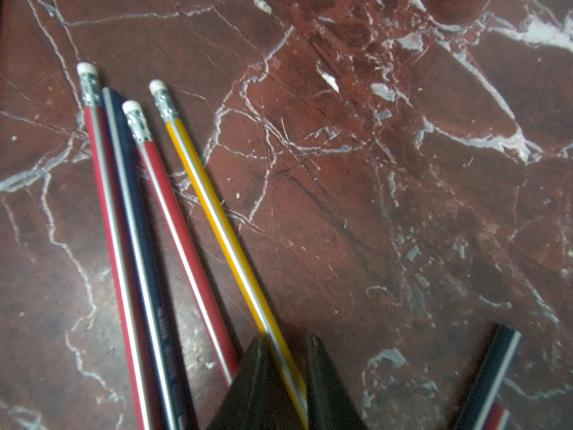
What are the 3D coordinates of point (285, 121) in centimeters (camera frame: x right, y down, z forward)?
(-0.1, -4.1, 11.4)

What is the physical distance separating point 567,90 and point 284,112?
15.2cm

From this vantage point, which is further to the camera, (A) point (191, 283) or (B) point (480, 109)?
(B) point (480, 109)

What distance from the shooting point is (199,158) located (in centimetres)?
10.9

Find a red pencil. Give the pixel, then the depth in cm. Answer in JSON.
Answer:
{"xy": [178, 223], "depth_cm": 10.2}

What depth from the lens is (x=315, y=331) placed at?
0.342 ft

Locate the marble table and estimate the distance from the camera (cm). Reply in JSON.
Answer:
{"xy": [432, 186], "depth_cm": 11.6}

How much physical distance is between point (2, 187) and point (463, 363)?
21.1cm

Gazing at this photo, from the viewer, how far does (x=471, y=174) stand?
4.67 inches

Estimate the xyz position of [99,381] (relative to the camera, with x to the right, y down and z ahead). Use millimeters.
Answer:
(-74, 61, 96)

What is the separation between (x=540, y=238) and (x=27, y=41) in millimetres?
257

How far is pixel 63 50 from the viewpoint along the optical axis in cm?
11.0

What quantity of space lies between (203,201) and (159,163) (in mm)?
24

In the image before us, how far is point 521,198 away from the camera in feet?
0.391

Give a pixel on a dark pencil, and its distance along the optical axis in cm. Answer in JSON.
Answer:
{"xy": [137, 209], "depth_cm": 10.0}

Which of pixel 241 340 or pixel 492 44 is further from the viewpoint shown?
pixel 492 44

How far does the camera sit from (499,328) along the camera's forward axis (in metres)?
0.109

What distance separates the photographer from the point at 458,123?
121mm

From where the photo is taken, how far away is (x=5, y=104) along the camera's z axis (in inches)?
4.15
